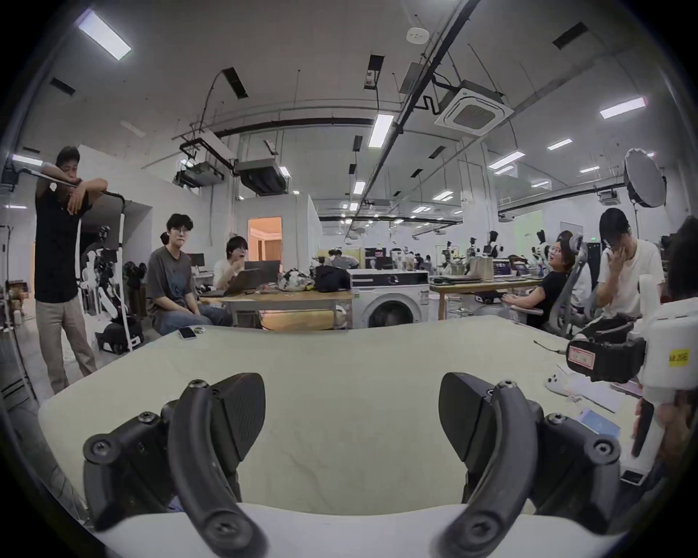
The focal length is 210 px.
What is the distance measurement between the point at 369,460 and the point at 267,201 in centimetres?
671.7

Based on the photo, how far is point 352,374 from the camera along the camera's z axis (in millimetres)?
624

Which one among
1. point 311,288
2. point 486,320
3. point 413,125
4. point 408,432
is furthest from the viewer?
point 413,125

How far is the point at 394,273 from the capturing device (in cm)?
143.8

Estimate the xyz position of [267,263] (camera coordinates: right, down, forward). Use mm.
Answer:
(-632, -129, 1526)

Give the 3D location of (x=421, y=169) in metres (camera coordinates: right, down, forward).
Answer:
(3.010, -4.618, 7.513)

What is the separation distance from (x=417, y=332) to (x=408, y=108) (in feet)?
12.463

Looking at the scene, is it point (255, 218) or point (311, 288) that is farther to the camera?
point (255, 218)

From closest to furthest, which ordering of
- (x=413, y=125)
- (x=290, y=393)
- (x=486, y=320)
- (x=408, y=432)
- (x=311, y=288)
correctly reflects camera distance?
1. (x=408, y=432)
2. (x=290, y=393)
3. (x=486, y=320)
4. (x=311, y=288)
5. (x=413, y=125)

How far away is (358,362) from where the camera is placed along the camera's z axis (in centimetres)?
71.7

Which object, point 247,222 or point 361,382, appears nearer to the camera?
point 361,382

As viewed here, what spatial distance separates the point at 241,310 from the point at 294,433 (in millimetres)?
1256

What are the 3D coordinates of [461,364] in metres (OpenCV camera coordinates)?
(0.396, 0.299, 0.623)

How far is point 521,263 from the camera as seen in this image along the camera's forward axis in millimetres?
1821

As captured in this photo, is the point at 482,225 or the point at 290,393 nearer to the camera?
the point at 290,393

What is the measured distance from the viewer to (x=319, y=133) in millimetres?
5529

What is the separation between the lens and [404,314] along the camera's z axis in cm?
149.3

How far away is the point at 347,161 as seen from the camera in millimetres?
7177

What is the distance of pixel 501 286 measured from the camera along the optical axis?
4.756ft

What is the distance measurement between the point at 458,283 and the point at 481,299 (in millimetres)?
2989

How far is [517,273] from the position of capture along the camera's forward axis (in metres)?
1.804

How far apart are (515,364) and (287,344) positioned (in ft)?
3.084

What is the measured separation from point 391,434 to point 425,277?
125.7 centimetres
